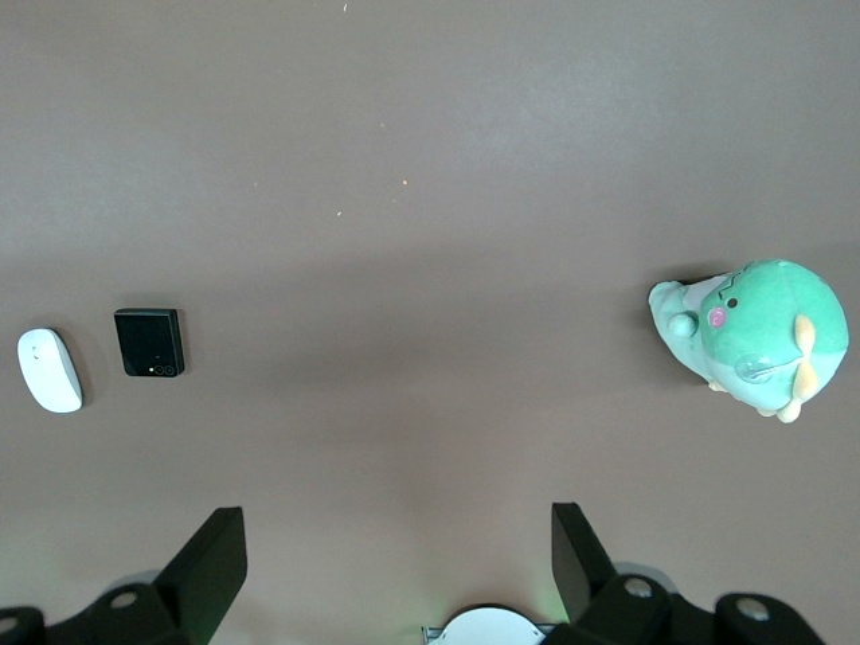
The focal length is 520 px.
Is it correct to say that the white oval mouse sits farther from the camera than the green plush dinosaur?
yes

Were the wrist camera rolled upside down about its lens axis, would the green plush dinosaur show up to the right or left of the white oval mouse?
left

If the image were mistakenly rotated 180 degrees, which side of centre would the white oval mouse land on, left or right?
right

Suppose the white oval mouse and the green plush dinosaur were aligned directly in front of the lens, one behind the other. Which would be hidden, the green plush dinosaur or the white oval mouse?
the white oval mouse

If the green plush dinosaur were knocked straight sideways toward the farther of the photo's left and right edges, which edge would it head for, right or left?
left

